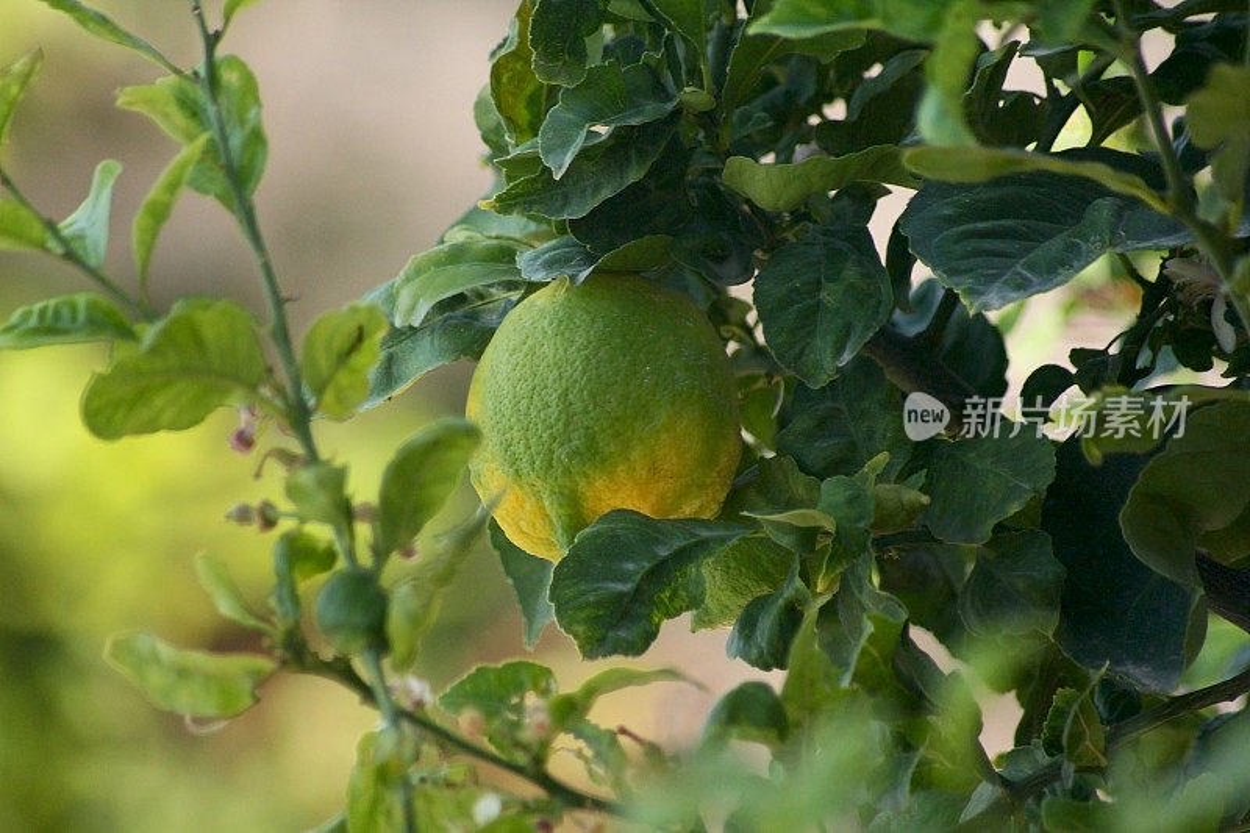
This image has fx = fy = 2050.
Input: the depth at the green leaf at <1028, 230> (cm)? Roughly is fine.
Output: 54 centimetres
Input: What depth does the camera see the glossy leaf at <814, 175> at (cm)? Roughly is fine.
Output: 56 centimetres
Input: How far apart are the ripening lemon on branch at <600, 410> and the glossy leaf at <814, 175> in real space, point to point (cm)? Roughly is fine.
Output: 9 centimetres
